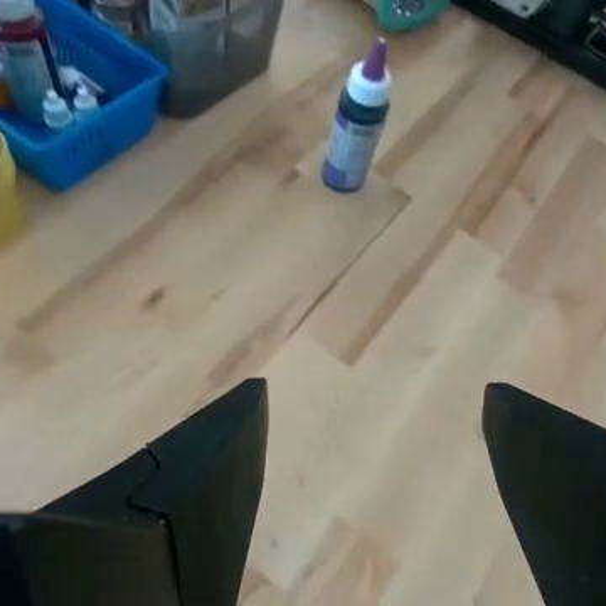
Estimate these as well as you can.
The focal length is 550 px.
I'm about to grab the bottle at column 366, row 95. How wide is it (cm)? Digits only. 3.2
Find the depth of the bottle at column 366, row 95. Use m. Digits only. 0.354
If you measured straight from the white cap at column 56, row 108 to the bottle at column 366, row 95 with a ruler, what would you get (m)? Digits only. 0.206
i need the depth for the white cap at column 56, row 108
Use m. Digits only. 0.361
